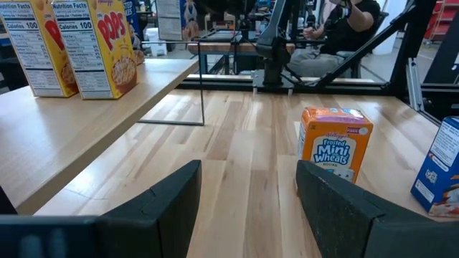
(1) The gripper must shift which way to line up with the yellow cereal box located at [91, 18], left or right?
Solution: left
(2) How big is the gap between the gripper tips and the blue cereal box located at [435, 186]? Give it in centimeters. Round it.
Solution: about 31 cm
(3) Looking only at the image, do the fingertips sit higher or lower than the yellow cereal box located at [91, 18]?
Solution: lower
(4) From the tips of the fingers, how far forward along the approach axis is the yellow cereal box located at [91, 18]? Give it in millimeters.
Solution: about 151 mm
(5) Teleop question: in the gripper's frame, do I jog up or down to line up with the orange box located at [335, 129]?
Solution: down
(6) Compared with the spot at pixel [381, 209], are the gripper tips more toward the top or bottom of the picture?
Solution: top
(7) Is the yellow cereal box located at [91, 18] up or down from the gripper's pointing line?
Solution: up
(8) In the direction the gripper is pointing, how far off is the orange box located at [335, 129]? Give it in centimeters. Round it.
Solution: about 16 cm
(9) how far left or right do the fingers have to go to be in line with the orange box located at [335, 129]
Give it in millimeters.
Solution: right: 113 mm
